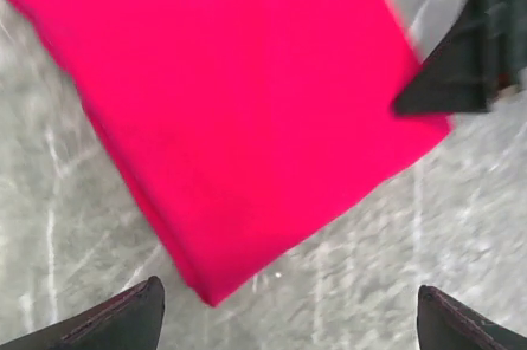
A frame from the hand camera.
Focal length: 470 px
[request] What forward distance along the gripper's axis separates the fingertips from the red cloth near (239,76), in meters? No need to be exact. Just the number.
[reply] 0.21
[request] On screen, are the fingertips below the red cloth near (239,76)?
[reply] yes
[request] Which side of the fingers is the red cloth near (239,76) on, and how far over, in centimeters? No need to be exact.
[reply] 4 left
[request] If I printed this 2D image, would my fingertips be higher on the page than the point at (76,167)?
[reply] no
